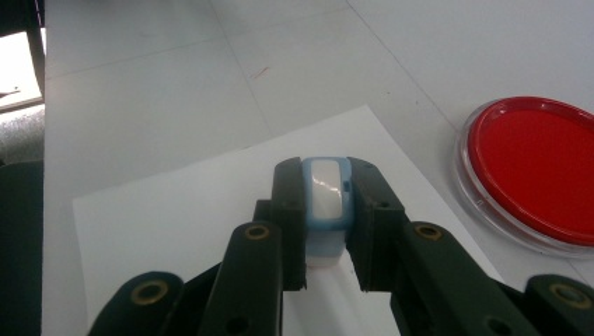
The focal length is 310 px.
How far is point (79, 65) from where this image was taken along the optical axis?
0.591 feet

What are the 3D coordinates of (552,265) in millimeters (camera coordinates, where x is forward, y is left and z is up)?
(125, -106, -41)

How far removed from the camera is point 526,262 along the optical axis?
0.412ft

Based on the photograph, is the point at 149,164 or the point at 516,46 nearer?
the point at 149,164

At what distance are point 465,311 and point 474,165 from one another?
107 mm

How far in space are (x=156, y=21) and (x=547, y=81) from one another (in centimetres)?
24.9

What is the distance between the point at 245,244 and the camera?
6.4cm

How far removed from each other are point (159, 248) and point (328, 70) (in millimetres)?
132

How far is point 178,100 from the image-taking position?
0.167 metres

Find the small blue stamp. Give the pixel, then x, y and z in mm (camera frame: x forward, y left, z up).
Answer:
(327,203), at (83, -8, -10)

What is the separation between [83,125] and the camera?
0.517 ft

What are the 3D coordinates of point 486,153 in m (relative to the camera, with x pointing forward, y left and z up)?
(0.138, -0.087, 0.006)

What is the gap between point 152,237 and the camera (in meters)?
0.128

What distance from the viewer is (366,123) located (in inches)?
6.36

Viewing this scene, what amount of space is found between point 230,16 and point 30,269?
7.16 inches

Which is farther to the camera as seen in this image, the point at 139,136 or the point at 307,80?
the point at 307,80

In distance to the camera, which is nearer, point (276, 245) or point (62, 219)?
point (276, 245)

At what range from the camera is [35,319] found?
0.125 metres
